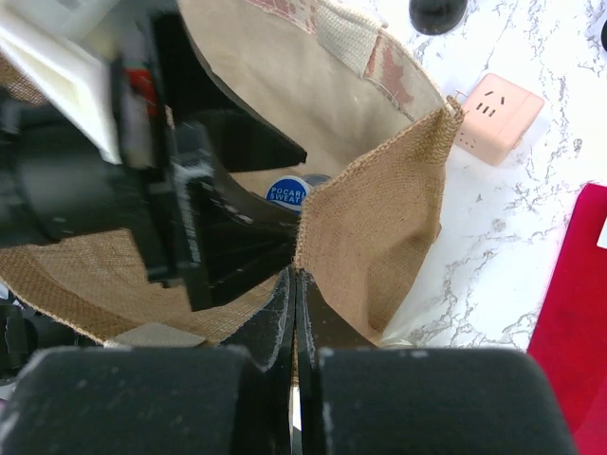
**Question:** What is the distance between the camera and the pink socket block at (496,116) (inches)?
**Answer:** The pink socket block at (496,116) sits about 12.9 in away.

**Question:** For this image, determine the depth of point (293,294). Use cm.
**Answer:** Depth: 11.8 cm.

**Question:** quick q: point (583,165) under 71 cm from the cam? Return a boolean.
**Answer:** true

